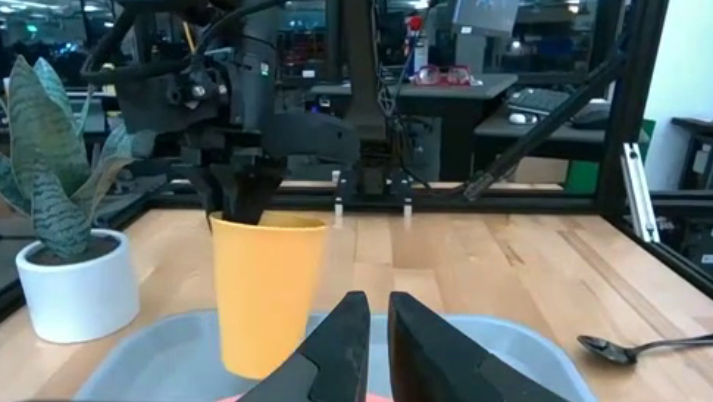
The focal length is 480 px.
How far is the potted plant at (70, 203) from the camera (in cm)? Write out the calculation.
True span ≈ 23.0 cm
Endpoints: (12, 74), (125, 324)
Span in pixels = sqrt((125 - 12)^2 + (324 - 74)^2) = 274 px
Depth = focal length * true span / span in pixels = 480 * 23.0 / 274 = 40.3 cm
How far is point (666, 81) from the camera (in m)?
2.923
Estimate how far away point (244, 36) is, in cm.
32.1
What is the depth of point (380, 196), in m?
0.774
